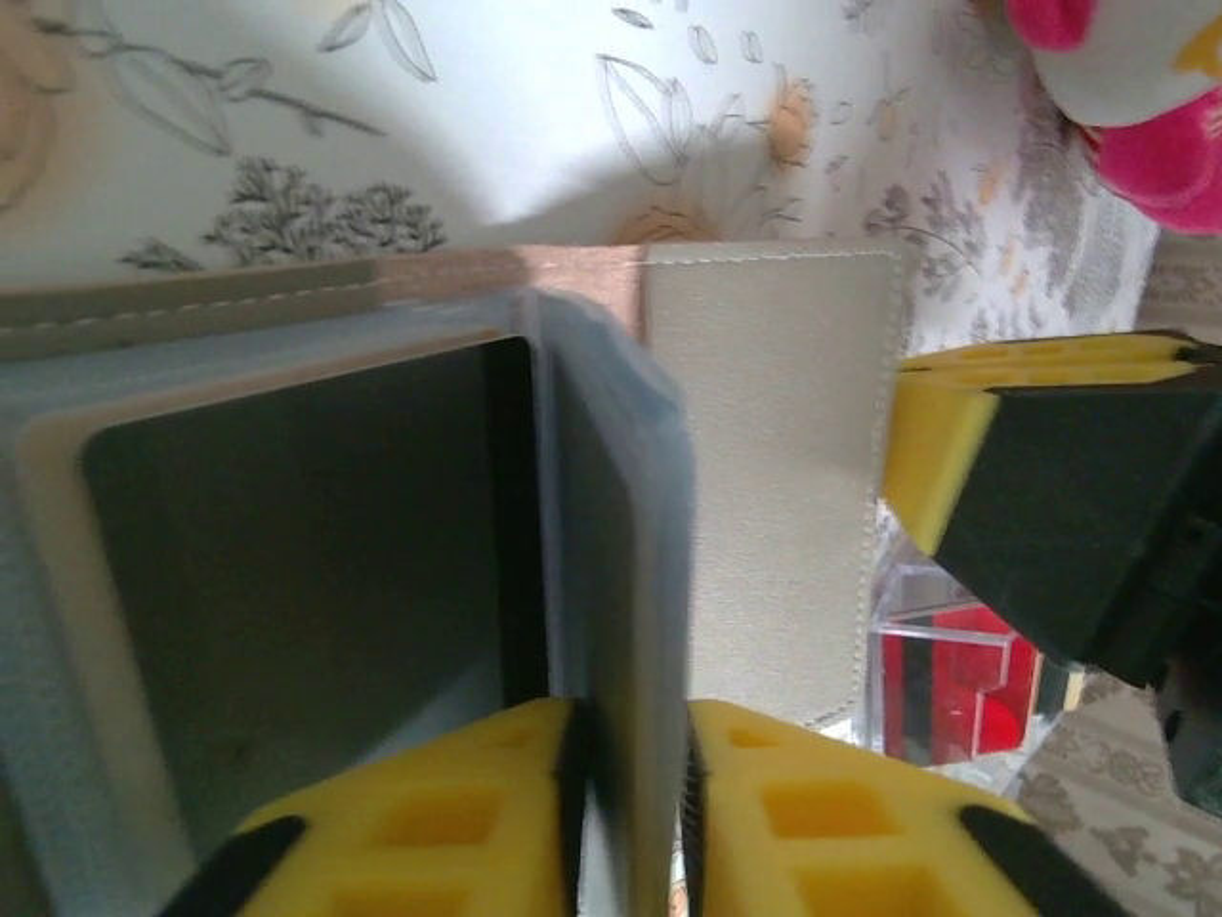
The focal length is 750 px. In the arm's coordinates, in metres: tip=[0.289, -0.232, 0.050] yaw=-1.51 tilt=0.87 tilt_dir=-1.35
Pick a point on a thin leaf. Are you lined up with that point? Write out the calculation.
Thin leaf: at (409, 42)
Spot straight below the gripper: (527, 674)
Error right in the image ~ 0.001 m
Error up in the image ~ 0.082 m
Image right, in the arm's axes = (cos(yaw), sin(yaw)) = (cos(-1.51), sin(-1.51)) = (0.061, -0.998)
Image up, in the arm's axes = (-sin(yaw), cos(yaw)) = (0.998, 0.061)
Move = error right * image right + error up * image up = 0.001 * (0.061, -0.998) + 0.082 * (0.998, 0.061) = (0.082, 0.004) m
Goal = tip + move = (0.289, -0.232) + (0.082, 0.004) = (0.371, -0.228) m
Distance to move = sqrt(0.082**2 + 0.004**2) = 0.082 m
Lined up (within 0.02 m)? 0.082 >= 0.02, so no
